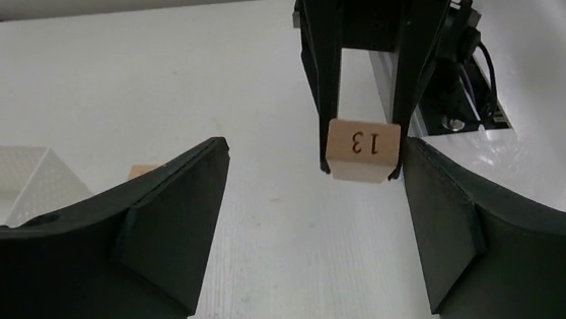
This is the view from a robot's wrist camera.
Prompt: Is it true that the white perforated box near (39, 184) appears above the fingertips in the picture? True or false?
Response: False.

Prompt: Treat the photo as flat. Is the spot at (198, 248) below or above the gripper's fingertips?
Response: In the photo, the spot at (198, 248) is below the gripper's fingertips.

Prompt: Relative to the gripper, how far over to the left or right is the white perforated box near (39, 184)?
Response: It's 11.0 in left.

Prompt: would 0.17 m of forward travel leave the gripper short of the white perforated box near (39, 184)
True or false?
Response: false

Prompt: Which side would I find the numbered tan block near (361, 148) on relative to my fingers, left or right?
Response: That's right.

